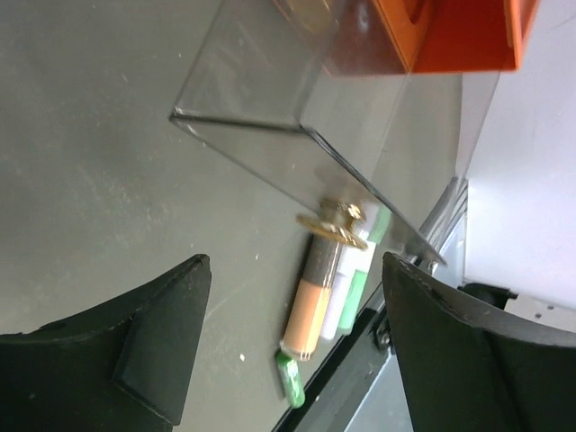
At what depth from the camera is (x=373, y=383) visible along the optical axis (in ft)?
1.790

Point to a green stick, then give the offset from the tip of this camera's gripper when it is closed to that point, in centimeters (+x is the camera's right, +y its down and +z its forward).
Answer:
[290,378], offset (-0.3, 13.7, 19.0)

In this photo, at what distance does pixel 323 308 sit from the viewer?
13.17 inches

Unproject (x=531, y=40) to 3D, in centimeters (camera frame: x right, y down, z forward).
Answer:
(37.2, -27.3, 54.1)

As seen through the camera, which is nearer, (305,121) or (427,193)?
(305,121)

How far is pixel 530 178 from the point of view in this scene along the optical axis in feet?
2.134

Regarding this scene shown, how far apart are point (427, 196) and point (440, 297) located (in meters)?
0.519

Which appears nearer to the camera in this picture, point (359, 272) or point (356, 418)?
point (359, 272)

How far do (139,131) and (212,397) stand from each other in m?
0.215

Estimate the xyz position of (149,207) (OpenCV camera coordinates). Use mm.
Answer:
(-85, -5, 210)

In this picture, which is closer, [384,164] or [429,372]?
[429,372]

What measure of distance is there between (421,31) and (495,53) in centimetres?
5.7

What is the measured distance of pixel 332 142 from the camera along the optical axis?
13.32 inches

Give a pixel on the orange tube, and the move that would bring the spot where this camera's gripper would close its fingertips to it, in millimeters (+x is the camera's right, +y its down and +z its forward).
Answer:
[310,310], offset (16, 69, 178)

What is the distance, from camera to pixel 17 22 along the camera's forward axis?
147mm

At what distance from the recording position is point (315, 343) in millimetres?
337

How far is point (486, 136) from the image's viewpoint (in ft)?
2.162

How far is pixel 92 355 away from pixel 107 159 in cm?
14.6

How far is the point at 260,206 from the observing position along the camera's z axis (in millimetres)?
281
